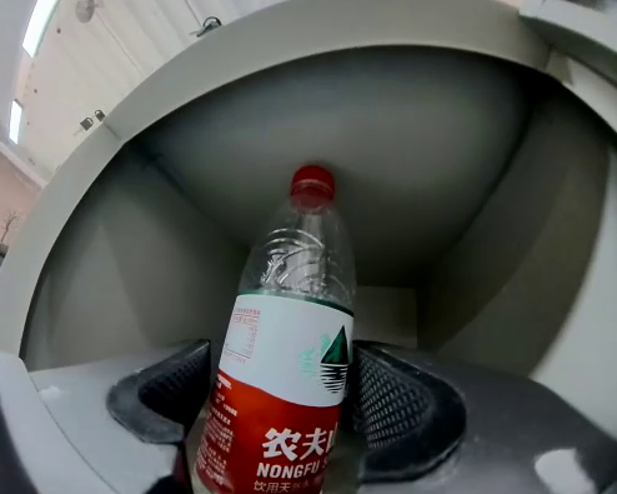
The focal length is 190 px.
Prompt: Any idea how far point (118, 322) is from the locker @ (414, 171), in mm? Just the number.
Response: 276

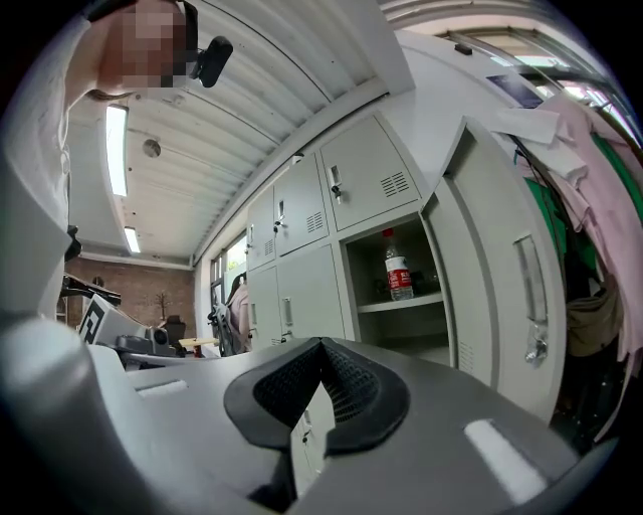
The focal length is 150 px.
Prompt: Any idea how far point (212, 152) is from the bottle @ (397, 269), in mm? Just the number.
Response: 1950

